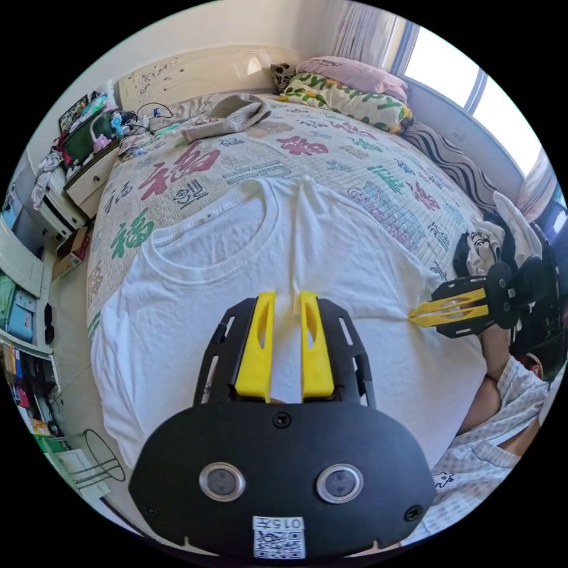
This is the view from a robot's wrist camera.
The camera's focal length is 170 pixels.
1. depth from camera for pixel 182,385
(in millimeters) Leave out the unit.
158
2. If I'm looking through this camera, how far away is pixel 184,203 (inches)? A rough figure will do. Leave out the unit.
10
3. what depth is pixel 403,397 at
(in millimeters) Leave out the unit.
174
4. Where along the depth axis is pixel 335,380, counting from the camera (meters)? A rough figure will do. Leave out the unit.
0.06
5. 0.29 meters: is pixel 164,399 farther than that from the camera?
nope
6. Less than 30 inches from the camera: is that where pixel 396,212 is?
yep
